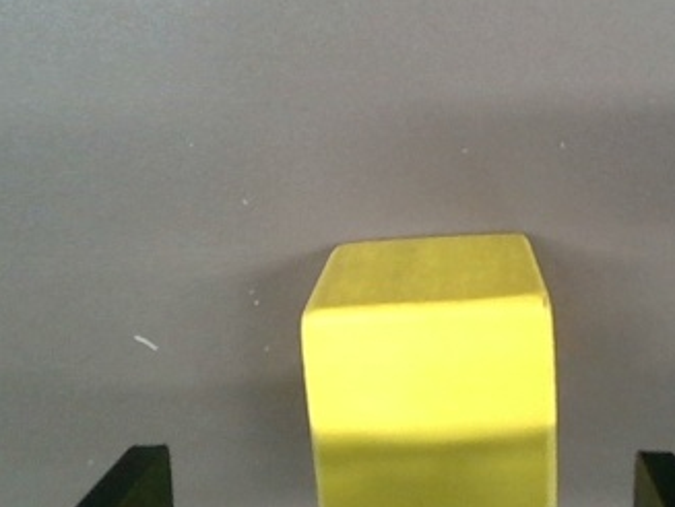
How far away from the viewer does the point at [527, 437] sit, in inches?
approx. 6.4 in
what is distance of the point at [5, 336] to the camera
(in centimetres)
approx. 22.3 cm
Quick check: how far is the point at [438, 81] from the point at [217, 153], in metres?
approx. 0.057 m
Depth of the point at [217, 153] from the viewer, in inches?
approx. 7.9 in
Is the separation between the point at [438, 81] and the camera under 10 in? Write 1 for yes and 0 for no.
1
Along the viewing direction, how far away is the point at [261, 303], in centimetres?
approx. 21.2 cm
